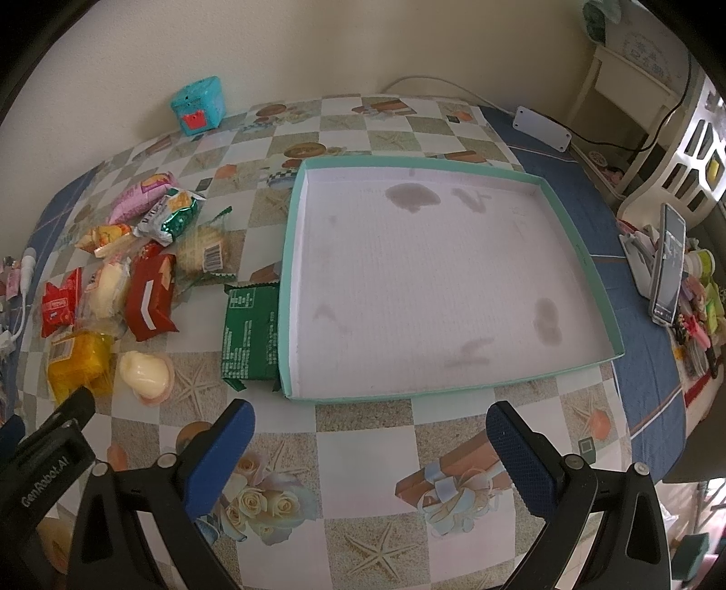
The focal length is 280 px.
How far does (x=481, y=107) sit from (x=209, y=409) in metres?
0.630

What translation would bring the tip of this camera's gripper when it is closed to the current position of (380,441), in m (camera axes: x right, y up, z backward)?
(0.007, -0.045, -0.045)

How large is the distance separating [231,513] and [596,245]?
0.480 meters

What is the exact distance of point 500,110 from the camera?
0.369 metres

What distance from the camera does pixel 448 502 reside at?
15.2 cm

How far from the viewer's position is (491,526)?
0.142m

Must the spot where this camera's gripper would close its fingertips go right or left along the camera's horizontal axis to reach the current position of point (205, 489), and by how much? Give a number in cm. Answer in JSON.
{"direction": "left", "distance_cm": 4.9}

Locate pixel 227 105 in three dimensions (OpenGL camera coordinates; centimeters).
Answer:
(-26.1, 39.6, -35.4)

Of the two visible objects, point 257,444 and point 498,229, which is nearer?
point 257,444

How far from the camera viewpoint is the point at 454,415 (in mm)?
183

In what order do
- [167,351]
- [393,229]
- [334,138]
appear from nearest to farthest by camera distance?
[167,351], [393,229], [334,138]

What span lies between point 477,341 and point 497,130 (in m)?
0.404

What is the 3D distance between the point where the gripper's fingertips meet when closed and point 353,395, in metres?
0.060

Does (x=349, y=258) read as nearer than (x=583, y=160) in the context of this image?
Yes

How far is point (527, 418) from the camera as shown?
182 millimetres

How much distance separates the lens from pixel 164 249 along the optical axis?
231 mm

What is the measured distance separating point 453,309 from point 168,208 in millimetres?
297

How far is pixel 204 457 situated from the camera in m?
0.065

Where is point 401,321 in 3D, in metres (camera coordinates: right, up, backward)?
(0.025, -0.001, -0.208)

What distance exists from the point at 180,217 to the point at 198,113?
0.254 m

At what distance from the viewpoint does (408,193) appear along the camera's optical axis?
0.267 metres

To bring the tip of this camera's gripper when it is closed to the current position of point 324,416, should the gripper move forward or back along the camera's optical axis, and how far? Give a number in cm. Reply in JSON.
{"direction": "forward", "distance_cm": 5.1}

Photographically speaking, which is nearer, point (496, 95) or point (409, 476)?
point (409, 476)

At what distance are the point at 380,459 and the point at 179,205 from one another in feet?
0.992

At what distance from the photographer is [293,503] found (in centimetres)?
15.1

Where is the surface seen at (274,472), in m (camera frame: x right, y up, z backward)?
(-0.063, -0.103, -0.161)

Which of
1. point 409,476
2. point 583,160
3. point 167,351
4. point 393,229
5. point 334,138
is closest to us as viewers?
point 409,476
